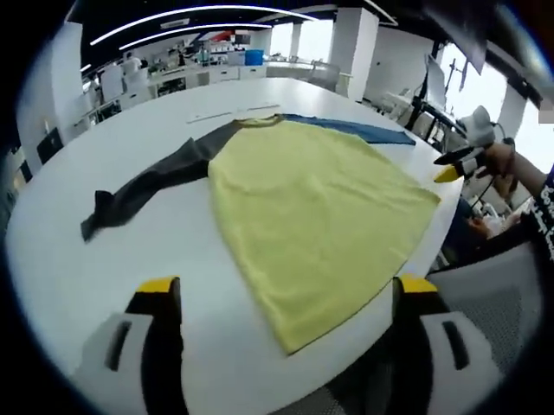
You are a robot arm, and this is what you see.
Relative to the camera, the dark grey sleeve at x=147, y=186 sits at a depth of 22.4cm.
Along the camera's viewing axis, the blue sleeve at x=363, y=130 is 46.4cm out.
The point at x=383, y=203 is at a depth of 25.5cm.
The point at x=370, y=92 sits 376.5cm from the camera.
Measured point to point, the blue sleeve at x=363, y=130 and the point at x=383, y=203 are 31.0cm apart.
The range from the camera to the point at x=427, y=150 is 47.7cm.
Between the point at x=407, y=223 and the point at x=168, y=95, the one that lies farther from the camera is the point at x=168, y=95.
